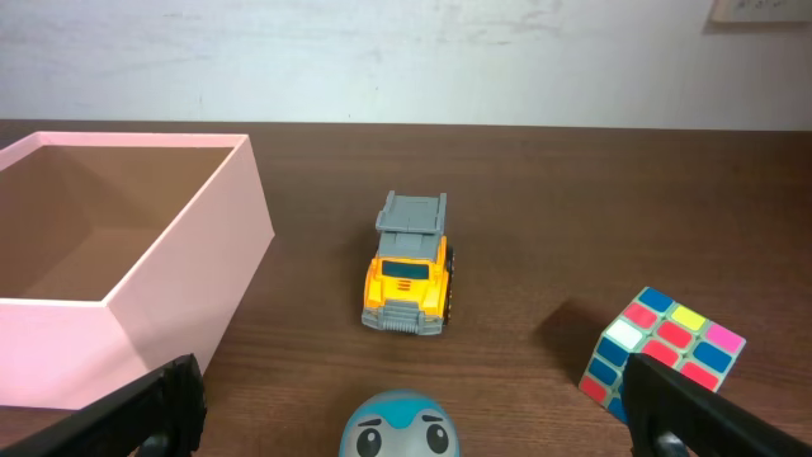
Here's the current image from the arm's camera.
- Hey, is the yellow toy truck at pixel (407,291) within 12 centimetres of your fingertips right now?
- No
- Hey, is the colour cube at pixel (657,329) within 11 centimetres of your fingertips right now?
- No
- Hey, is the blue round face toy at pixel (399,425) within 20 centimetres of your fingertips right now?
- Yes
